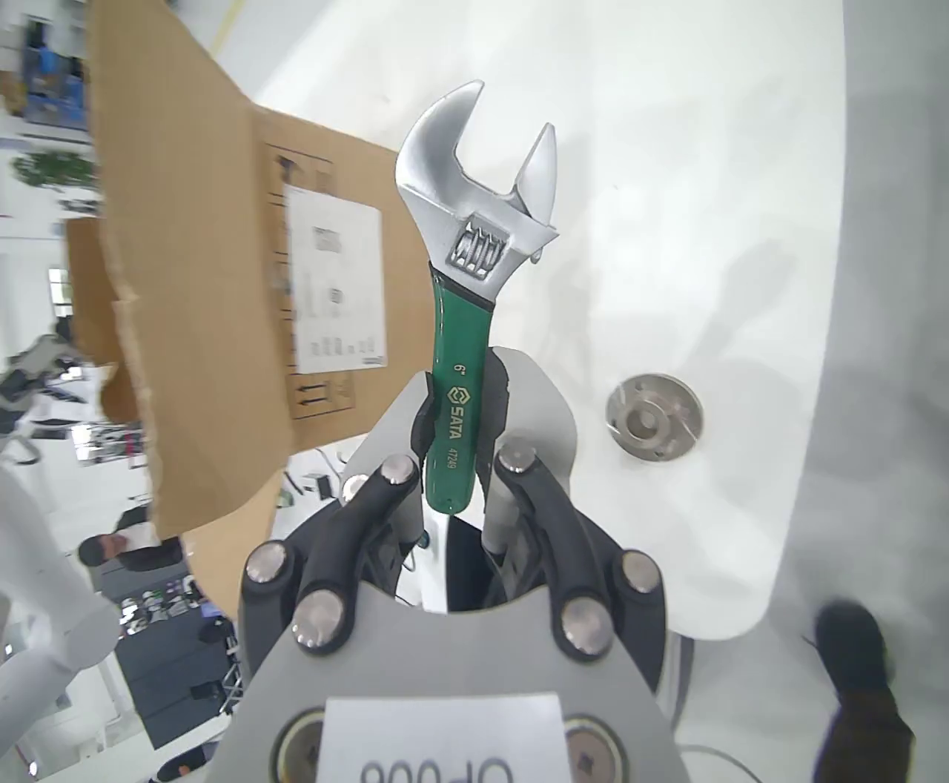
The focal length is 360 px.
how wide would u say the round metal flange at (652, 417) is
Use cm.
5.8 centimeters
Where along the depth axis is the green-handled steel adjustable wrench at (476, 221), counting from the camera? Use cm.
10.4 centimeters
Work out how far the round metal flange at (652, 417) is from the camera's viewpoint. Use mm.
205 millimeters
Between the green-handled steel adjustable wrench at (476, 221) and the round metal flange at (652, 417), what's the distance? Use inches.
6.4 inches
